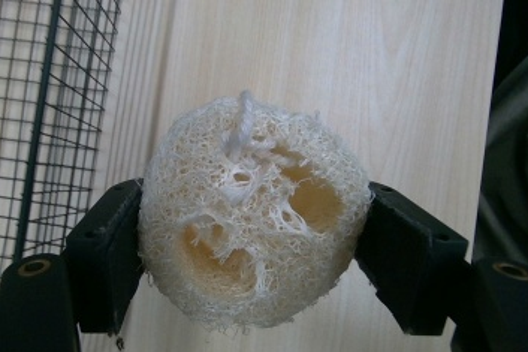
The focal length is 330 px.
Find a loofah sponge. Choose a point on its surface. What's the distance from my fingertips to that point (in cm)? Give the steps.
Where the fingertips would meet: pixel (247, 201), depth ≈ 11.4 cm
Loofah sponge: pixel (258, 196), depth ≈ 7.8 cm
Ahead = object depth − fingertip depth = 7.8 − 11.4 = -3.6 cm
Right of the fingertips ≈ -0.1 cm
Down from the fingertips ≈ -0.3 cm
Total distance = √(ahead² + right² + down²) = √((-3.6)² + (-0.1)² + (-0.3)²) = 3.6 cm
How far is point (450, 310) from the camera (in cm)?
6.9
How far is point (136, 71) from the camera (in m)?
0.21
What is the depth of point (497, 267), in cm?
6.4
